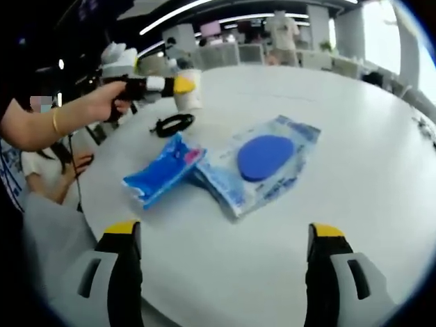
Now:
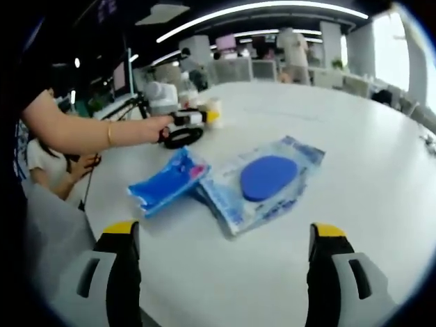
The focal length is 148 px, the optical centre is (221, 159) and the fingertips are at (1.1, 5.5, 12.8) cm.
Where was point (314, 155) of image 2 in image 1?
[309, 133]
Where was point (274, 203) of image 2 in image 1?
[274, 182]
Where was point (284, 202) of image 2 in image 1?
[284, 180]
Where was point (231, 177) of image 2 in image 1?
[228, 159]
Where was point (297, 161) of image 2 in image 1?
[293, 139]
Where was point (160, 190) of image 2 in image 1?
[156, 178]
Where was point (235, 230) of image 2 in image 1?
[238, 212]
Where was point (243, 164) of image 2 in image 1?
[238, 145]
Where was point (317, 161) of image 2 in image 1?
[313, 138]
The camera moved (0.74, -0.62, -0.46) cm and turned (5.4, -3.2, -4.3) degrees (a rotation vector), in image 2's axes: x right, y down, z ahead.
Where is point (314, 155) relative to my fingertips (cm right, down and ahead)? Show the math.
Same point in image 1: (309, 133)
Lens distortion: too large to triangulate
Estimated depth ~ 23.2 cm
Right of the camera ~ 17.0 cm
Down from the camera ~ -0.8 cm
Offset = (right, down, depth) - fingertips = (17.0, -0.8, 23.2) - (1.1, 5.5, 12.8) = (15.9, -6.3, 10.4) cm
Between the fingers? no
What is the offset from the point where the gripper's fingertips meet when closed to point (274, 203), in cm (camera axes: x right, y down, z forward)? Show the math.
Same point in image 1: (274, 182)
Lens distortion: small
Corrected for the turn = (274, 182) rotated by (-5.4, 3.2, 4.3) degrees = (282, 202)
Parallax in x = 282 - 274 = 8 px, too small to triangulate
Estimated depth ~ 19.1 cm
Right of the camera ~ 7.4 cm
Down from the camera ~ 6.1 cm
Offset = (right, down, depth) - fingertips = (7.4, 6.1, 19.1) - (1.1, 5.5, 12.8) = (6.3, 0.6, 6.3) cm
Between the fingers? no
